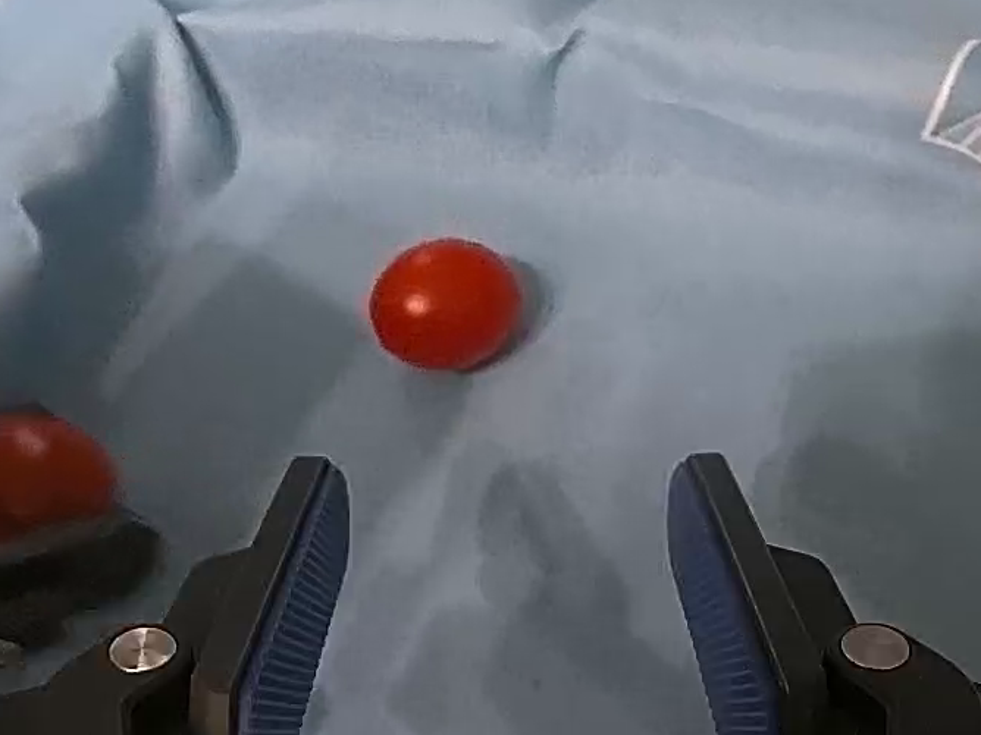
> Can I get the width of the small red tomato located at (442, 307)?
3.0 centimeters
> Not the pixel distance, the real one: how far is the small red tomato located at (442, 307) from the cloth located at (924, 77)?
11.3 centimeters
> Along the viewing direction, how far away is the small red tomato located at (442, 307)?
17.3 centimeters
